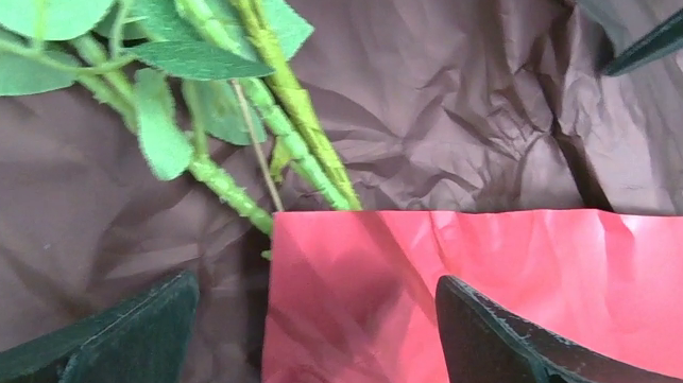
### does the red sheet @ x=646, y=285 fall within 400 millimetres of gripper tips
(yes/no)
Yes.

